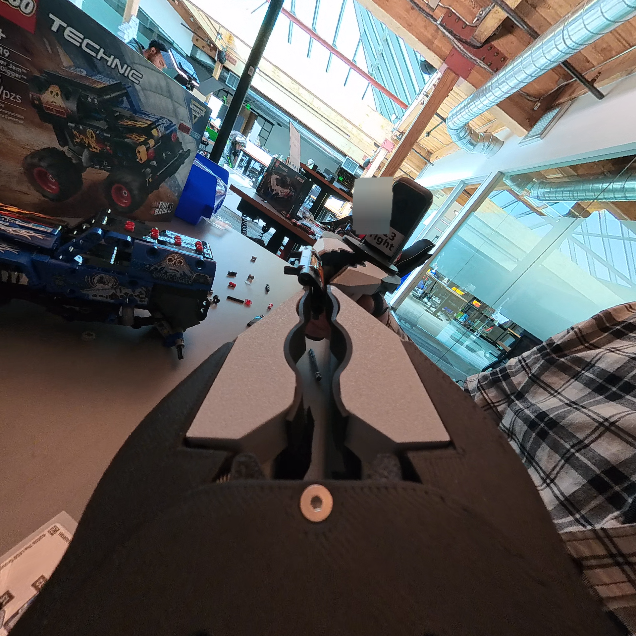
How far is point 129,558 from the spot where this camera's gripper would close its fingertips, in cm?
12.5

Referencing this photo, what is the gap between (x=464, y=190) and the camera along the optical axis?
4685mm

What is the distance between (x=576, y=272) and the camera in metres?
2.06

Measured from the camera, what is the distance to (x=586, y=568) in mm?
175

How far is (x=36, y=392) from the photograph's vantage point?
0.16m

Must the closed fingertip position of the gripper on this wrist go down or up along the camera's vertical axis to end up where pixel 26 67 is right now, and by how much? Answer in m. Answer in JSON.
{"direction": "up", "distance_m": 0.185}

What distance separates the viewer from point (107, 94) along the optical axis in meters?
0.27

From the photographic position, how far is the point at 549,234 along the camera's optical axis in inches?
95.24

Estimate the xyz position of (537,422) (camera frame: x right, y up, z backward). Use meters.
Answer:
(0.227, -0.109, -0.276)

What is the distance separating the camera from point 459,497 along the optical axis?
0.05 metres

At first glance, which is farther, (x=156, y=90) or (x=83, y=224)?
(x=156, y=90)

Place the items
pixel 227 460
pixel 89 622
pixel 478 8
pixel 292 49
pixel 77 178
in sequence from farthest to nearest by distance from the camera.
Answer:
pixel 292 49 → pixel 478 8 → pixel 77 178 → pixel 227 460 → pixel 89 622

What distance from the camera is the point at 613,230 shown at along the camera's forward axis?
196.8cm

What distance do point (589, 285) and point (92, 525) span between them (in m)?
2.76

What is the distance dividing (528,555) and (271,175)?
195.9 centimetres

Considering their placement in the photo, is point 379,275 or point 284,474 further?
point 379,275

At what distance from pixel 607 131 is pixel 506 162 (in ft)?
4.50

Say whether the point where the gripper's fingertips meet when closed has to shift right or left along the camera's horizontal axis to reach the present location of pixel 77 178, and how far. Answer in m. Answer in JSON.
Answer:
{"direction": "left", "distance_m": 0.266}

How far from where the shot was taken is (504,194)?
3377mm

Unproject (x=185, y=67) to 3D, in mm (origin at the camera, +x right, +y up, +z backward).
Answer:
(-1186, 2255, -2398)

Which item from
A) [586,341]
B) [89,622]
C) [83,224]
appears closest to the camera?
[89,622]

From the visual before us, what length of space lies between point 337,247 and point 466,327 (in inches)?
178.74

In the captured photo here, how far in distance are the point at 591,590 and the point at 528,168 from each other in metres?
4.18

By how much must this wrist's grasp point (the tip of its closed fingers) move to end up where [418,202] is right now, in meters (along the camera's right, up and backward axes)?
(0.103, 0.103, -0.122)

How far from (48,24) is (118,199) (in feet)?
0.56

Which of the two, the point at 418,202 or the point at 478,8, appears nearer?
the point at 418,202

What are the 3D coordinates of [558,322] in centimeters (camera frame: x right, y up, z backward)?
(182.2, -3.6, -202.0)
